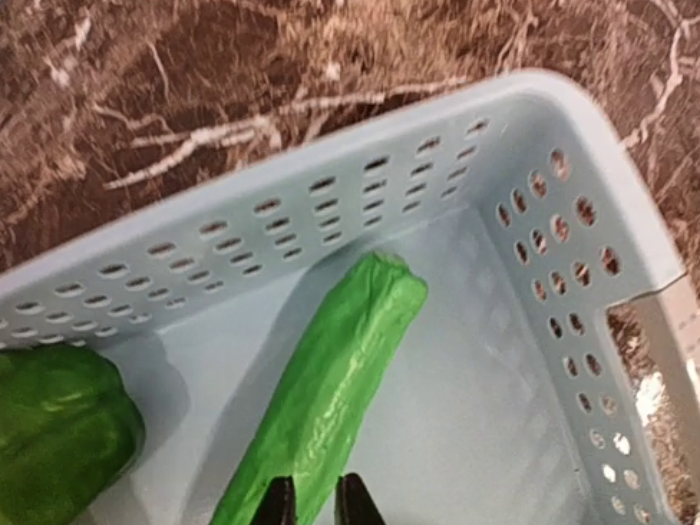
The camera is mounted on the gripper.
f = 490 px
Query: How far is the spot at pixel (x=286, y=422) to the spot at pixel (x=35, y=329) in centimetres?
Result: 8.5cm
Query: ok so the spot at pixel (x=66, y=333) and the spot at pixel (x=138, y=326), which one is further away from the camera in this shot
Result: the spot at pixel (x=138, y=326)
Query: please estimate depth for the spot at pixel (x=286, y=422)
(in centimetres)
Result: 15.2cm
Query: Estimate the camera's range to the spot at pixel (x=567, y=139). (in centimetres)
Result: 11.7cm
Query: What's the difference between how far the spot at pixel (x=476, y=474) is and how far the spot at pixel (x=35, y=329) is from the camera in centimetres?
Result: 4.2cm
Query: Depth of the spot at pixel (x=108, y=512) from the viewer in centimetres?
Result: 16.6cm
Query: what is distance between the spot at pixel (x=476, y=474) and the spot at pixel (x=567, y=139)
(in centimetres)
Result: 12.4cm
